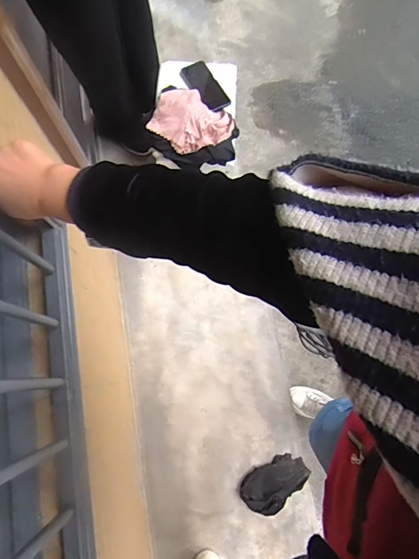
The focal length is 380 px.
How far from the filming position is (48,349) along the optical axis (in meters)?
0.712

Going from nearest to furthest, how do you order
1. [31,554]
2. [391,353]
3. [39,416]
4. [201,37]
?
1. [391,353]
2. [31,554]
3. [39,416]
4. [201,37]

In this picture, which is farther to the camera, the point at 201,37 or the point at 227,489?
the point at 201,37

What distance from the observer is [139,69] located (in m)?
1.232

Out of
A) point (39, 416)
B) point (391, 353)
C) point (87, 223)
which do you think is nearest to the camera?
point (391, 353)

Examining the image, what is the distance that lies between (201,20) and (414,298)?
71.79 inches

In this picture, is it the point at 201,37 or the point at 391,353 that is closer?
the point at 391,353

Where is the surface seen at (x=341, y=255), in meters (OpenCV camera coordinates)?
(0.078, -0.014, 0.222)

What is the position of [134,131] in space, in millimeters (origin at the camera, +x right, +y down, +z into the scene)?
(-274, -539, 1373)

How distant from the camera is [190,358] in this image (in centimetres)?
124.0

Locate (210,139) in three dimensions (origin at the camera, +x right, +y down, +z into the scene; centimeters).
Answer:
(0.4, -37.2, 100.6)

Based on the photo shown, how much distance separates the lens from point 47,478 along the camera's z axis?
0.673 meters

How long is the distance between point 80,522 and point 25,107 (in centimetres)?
73.8

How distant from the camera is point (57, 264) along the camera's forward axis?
73.4 cm

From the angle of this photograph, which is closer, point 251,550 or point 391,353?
point 391,353

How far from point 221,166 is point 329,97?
38.66 inches

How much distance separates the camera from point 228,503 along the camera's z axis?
117.2 cm

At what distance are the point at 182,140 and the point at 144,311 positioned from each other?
0.566 meters

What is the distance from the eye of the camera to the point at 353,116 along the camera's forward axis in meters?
1.731

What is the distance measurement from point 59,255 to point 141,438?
2.295ft

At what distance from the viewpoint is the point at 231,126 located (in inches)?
40.76

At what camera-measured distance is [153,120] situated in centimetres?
102.9

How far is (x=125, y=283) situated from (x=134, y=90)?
0.663 metres
